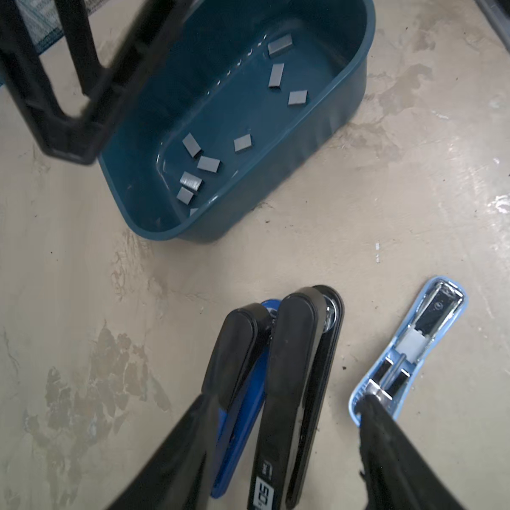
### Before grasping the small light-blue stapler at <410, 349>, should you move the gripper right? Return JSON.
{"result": true}

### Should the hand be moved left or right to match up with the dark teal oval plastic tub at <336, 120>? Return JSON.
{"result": "right"}

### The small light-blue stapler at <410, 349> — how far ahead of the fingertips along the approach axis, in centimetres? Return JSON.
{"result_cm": 8}

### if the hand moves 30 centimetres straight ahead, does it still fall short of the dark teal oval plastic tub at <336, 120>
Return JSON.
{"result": false}

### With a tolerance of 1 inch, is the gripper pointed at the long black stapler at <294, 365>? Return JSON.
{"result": false}

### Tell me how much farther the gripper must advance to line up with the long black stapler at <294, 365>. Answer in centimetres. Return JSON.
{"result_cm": 6}

